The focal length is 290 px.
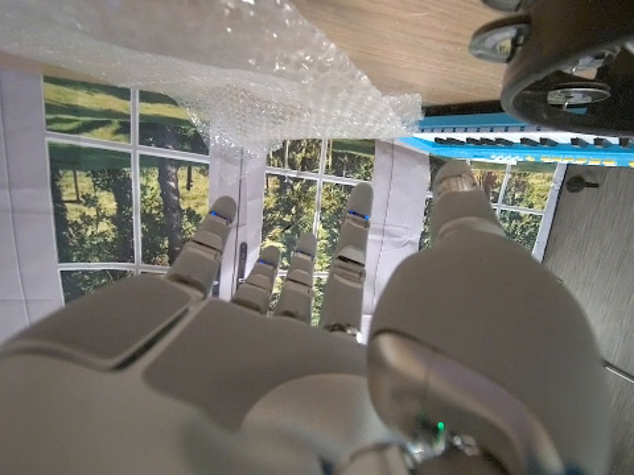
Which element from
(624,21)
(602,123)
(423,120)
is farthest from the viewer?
(423,120)

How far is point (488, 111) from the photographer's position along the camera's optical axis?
344mm

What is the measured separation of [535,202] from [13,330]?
1.156 m

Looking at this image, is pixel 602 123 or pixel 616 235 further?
pixel 616 235

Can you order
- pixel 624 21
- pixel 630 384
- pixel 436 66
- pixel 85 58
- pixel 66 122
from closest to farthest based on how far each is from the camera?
1. pixel 624 21
2. pixel 436 66
3. pixel 85 58
4. pixel 66 122
5. pixel 630 384

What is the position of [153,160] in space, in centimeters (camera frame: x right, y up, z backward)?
(-27.8, 12.2, -53.7)

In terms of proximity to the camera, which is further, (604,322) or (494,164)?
(604,322)

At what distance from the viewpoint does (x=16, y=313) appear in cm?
53.8

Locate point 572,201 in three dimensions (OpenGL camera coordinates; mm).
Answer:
(1418, 185, -1523)

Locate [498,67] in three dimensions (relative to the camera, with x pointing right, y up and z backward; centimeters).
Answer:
(14.2, 12.2, -22.1)

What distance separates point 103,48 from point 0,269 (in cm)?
44.8

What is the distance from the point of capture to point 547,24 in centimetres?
7.9

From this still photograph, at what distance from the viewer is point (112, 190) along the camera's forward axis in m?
0.532

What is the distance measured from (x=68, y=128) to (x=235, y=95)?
31.3 centimetres

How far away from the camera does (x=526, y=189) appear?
74.5cm

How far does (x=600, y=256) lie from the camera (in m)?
1.407

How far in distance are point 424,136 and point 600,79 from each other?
0.270 m

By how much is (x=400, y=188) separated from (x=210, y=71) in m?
0.463

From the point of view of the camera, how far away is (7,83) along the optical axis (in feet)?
1.538

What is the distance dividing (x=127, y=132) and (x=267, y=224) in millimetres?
267

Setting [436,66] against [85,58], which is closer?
[436,66]

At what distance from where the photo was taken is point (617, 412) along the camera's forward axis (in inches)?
52.49

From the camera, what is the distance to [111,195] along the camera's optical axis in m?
0.533
